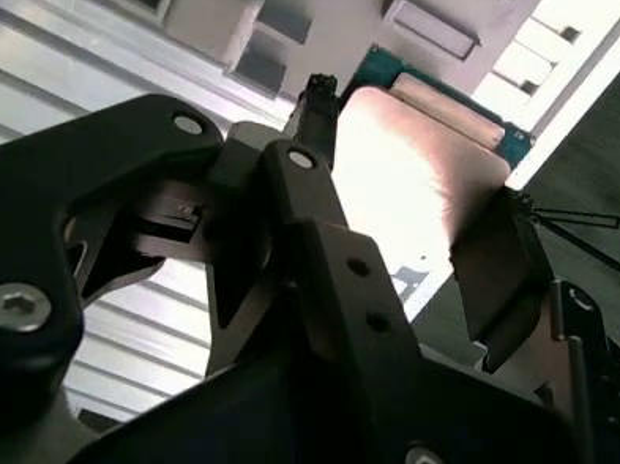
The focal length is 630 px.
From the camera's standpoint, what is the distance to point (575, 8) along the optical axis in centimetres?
34.8

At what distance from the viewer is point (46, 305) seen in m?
0.067

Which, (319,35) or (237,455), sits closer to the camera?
(237,455)

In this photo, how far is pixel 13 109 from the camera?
0.423 m

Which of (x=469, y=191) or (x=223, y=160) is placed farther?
(x=469, y=191)

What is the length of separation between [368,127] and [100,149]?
63mm

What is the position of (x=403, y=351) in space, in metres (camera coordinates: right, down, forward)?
(0.011, 0.014, 0.076)

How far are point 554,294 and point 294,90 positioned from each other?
0.977 ft

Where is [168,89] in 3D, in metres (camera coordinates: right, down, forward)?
(-0.090, -0.092, 0.406)

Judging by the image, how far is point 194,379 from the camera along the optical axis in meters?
0.567

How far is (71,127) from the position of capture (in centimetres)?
9.3

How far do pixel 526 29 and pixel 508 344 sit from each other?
0.289 metres

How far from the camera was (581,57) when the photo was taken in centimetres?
36.4

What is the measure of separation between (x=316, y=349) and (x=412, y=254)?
0.270ft

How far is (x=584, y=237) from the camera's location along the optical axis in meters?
1.340

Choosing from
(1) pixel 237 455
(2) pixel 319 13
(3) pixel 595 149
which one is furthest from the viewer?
(3) pixel 595 149

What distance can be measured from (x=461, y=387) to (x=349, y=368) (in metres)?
0.022

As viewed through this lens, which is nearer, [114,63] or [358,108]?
[358,108]

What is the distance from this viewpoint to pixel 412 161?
0.463 ft

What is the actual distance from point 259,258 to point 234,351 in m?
0.016

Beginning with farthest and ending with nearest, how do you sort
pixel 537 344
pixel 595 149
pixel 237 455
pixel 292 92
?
1. pixel 595 149
2. pixel 292 92
3. pixel 537 344
4. pixel 237 455

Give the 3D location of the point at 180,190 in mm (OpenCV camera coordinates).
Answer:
(-21, -7, 102)

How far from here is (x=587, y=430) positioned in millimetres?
78
